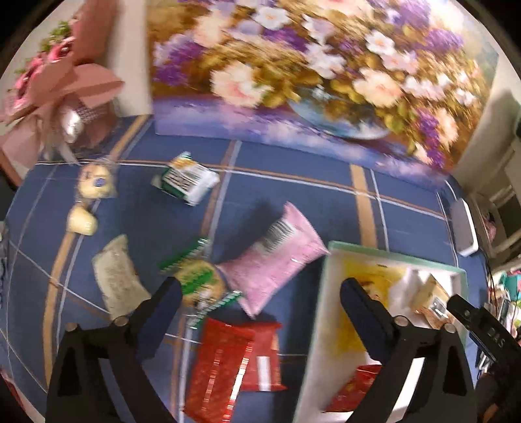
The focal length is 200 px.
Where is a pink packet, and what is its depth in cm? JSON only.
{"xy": [292, 244], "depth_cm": 18.1}
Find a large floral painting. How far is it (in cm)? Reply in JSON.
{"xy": [384, 86], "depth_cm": 19.5}
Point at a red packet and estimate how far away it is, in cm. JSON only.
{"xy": [225, 350], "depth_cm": 15.2}
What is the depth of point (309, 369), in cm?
16.2
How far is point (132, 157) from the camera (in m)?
0.28
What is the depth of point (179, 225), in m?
0.23
